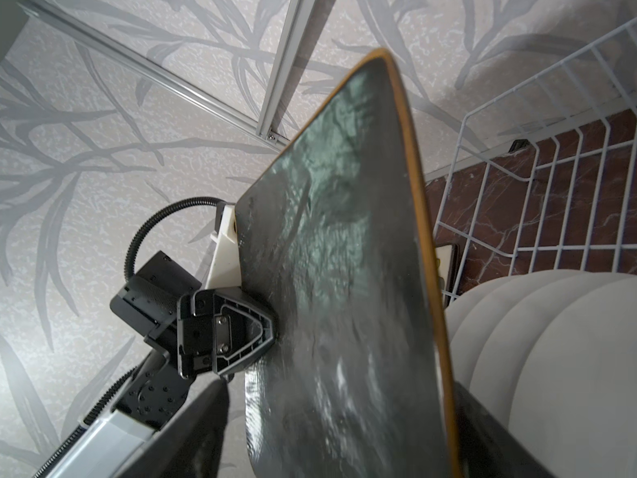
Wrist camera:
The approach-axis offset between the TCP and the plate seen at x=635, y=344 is 3.9 centimetres.
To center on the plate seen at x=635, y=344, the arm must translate right.
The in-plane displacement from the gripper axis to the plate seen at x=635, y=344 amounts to 15.8 centimetres to the right and 2.2 centimetres down.
